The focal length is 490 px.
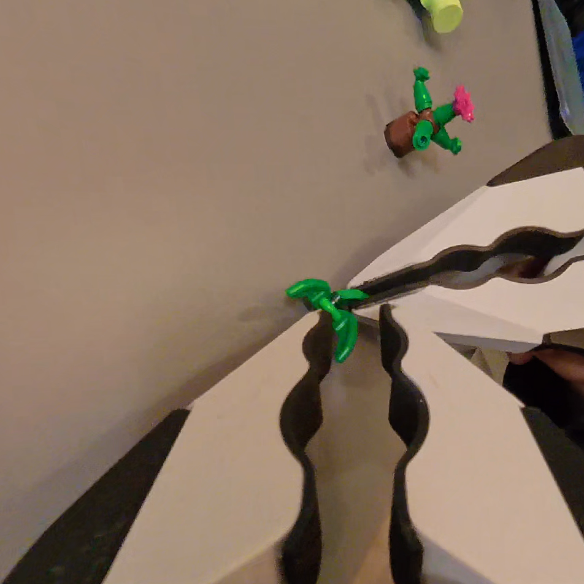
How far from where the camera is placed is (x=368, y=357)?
7.27 inches

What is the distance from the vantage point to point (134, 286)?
0.419ft

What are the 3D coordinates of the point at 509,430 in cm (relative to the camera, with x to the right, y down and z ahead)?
(4.0, 2.5, 8.2)

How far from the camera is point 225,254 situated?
15.0 cm

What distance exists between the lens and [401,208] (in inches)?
8.99

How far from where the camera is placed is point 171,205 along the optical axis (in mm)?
142

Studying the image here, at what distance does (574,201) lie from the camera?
175 mm

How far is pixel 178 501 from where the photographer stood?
75mm

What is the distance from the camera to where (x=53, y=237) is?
0.12 meters

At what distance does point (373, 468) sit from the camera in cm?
17.1
